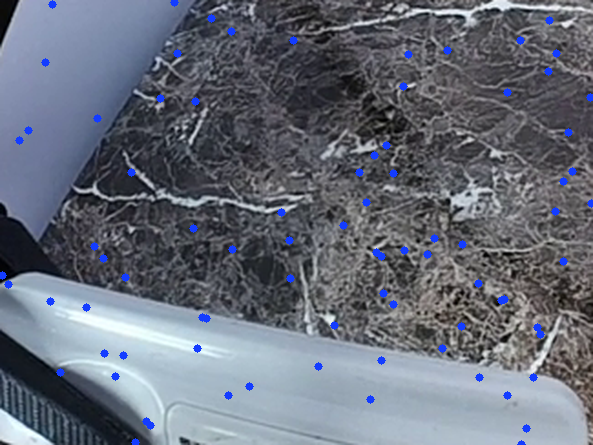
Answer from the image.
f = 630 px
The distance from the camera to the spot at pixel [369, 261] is 390 mm.
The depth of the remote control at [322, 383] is 108 mm.
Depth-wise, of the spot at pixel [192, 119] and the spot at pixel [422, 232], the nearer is the spot at pixel [422, 232].
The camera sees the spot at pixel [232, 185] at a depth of 486 mm.
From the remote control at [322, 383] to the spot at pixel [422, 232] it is 281 mm.
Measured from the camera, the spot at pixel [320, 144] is 458 mm away.
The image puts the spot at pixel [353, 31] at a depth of 494 mm.
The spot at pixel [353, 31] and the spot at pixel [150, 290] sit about 264 mm from each other.
